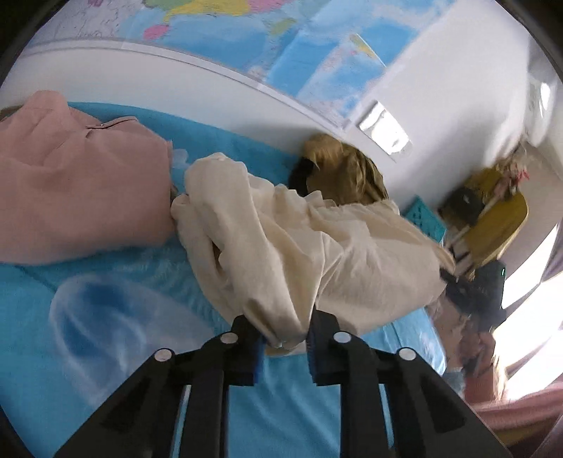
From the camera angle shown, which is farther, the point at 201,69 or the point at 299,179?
the point at 299,179

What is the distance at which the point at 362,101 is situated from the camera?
37.1cm

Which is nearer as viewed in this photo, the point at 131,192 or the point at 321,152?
the point at 131,192

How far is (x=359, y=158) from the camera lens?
0.478m

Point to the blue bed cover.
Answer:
[106, 335]

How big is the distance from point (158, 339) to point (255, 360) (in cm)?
13.1

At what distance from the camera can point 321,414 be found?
0.610 feet

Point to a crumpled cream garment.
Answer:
[317, 243]

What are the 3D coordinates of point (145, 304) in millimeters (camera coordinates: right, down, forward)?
(-121, 55, 159)

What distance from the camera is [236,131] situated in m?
0.356

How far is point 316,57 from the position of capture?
265 mm

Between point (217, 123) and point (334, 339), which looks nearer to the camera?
point (334, 339)

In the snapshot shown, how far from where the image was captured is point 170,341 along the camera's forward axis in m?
0.154

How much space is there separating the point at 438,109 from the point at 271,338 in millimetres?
736

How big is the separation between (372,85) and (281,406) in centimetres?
55.3

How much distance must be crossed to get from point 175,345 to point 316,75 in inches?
17.11

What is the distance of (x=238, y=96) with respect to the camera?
0.978 ft

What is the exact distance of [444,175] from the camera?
76.1 centimetres

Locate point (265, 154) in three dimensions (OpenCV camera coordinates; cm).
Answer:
(-3.5, -17.2, 40.5)

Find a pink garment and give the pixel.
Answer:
(70, 197)
